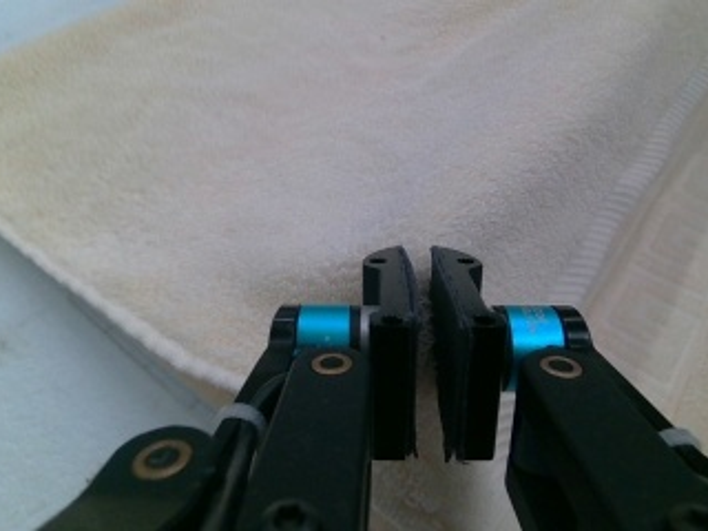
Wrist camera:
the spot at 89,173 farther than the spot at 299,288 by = 4.4cm
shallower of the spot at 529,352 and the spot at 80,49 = the spot at 529,352
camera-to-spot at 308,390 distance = 6.6cm
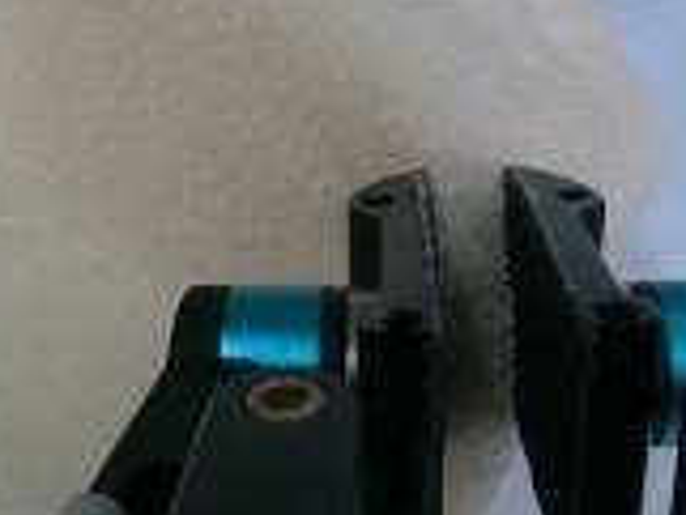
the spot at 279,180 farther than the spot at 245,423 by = 7.9cm
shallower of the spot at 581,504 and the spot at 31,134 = the spot at 581,504
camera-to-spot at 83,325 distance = 17.2cm
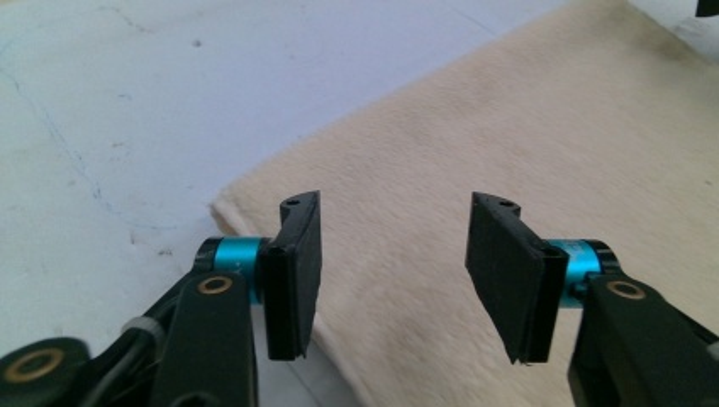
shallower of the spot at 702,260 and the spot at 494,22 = the spot at 702,260
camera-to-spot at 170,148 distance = 17.5cm
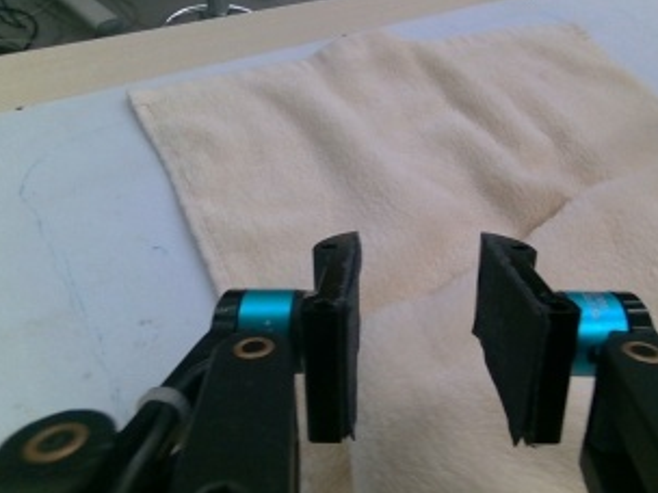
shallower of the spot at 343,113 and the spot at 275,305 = the spot at 275,305
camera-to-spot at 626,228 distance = 23.3cm
